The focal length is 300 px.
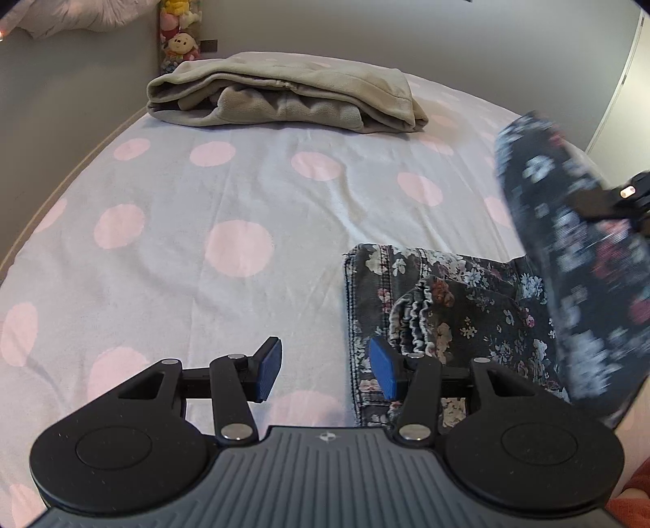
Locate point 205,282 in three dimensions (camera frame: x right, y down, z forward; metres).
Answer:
(-0.110, 0.011, 0.263)

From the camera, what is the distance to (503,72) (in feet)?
4.623

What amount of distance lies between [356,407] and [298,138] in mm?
397

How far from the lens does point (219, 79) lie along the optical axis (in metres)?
0.403

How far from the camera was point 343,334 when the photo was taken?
0.255m

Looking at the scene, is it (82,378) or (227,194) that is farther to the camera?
(227,194)

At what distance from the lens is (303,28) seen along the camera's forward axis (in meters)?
1.385

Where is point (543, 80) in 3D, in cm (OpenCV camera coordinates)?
(150.4, -130.8, 135.4)

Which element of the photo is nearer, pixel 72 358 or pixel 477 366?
pixel 477 366

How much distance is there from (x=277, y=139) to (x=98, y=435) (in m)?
0.457

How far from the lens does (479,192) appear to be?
0.445 metres

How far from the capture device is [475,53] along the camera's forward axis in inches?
53.57

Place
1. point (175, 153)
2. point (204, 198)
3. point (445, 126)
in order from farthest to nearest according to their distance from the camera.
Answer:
point (445, 126) → point (175, 153) → point (204, 198)

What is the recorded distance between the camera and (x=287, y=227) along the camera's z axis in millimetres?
322

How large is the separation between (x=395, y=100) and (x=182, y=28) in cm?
164.5

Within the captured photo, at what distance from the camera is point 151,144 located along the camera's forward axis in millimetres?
401

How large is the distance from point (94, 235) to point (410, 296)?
1.124 feet

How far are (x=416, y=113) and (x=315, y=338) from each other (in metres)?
0.484

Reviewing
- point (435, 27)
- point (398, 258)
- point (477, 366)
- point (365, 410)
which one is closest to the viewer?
point (477, 366)

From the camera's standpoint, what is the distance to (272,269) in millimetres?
285

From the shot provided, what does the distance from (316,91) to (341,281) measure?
0.334 m

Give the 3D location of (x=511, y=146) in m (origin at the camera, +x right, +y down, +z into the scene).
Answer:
(0.119, -0.079, 0.156)

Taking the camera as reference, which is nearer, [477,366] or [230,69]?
[477,366]
